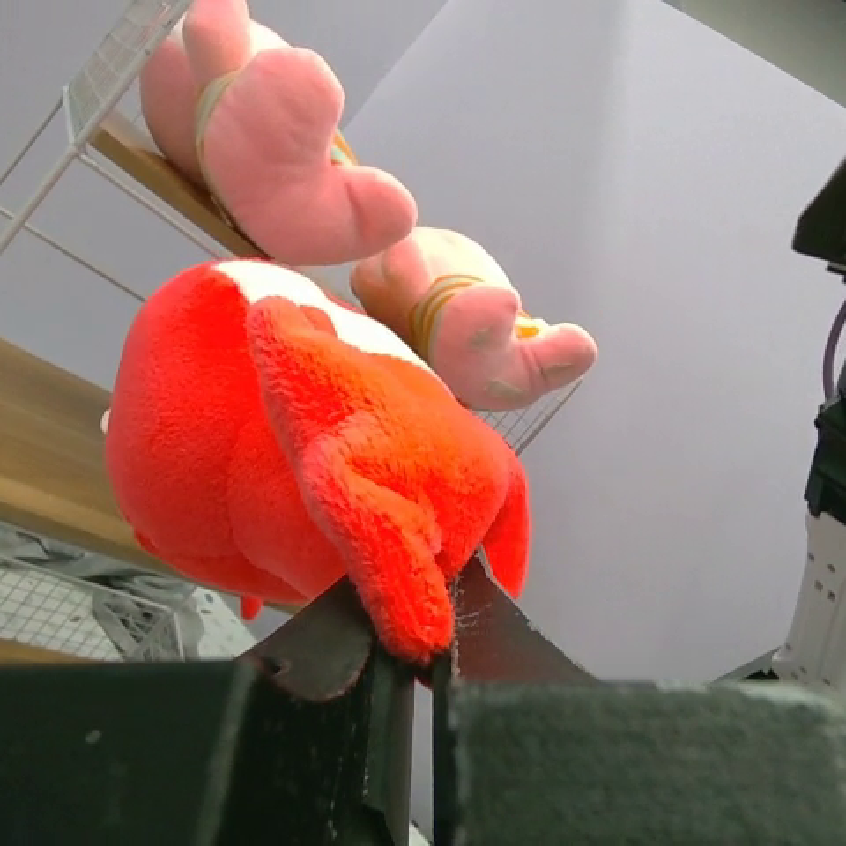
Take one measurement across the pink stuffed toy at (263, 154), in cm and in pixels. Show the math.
Real size: about 7.4 cm
Edges: (218, 201), (338, 79)
Size in pixels = sqrt((338 - 218)^2 + (201 - 79)^2) = 171 px
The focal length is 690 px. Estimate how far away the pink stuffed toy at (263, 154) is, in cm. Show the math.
Depth = focal length * real size / size in pixels = 690 * 7.4 / 171 = 29.9 cm
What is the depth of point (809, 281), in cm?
75.3
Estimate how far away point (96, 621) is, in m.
0.67
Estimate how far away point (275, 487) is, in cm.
12.2
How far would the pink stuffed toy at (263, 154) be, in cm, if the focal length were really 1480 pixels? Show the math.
Depth = focal length * real size / size in pixels = 1480 * 7.4 / 171 = 64.0 cm
